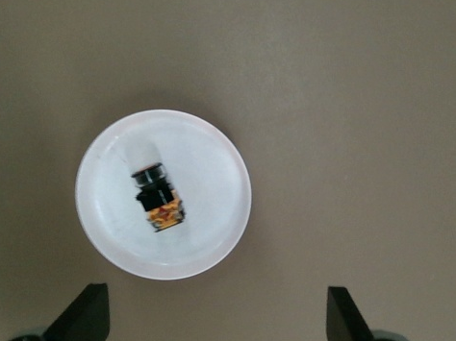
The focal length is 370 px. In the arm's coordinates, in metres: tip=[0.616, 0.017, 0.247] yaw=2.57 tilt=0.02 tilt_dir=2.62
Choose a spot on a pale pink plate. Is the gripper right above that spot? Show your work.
Pale pink plate: at (214, 153)
Spot straight below the gripper: (228, 190)
Gap right in the picture: about -0.014 m
Gap up in the picture: about 0.040 m
Picture right, in the arm's axes = (cos(yaw), sin(yaw)) = (cos(2.57), sin(2.57)) = (-0.841, 0.541)
Picture up, in the arm's axes = (-sin(yaw), cos(yaw)) = (-0.541, -0.841)
Move = gap right * picture right + gap up * picture up = -0.014 * (-0.841, 0.541) + 0.040 * (-0.541, -0.841) = (-0.010, -0.041) m
Goal = tip + move = (0.616, 0.017) + (-0.010, -0.041) = (0.606, -0.024) m
Distance to move = sqrt((-0.010)^2 + (-0.041)^2) = 0.042 m
Lined up (within 0.02 m)? 0.042 >= 0.02, so no
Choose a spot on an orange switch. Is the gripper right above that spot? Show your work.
Orange switch: at (157, 196)
Spot straight below the gripper: (228, 190)
Gap right in the picture: about -0.072 m
Gap up in the picture: about -0.001 m
Picture right, in the arm's axes = (cos(yaw), sin(yaw)) = (cos(2.57), sin(2.57)) = (-0.841, 0.541)
Picture up, in the arm's axes = (-sin(yaw), cos(yaw)) = (-0.541, -0.841)
Move = gap right * picture right + gap up * picture up = -0.072 * (-0.841, 0.541) + (-0.001) * (-0.541, -0.841) = (0.061, -0.038) m
Goal = tip + move = (0.616, 0.017) + (0.061, -0.038) = (0.677, -0.021) m
Distance to move = sqrt(0.061^2 + (-0.038)^2) = 0.072 m
Lined up (within 0.02 m)? 0.072 >= 0.02, so no
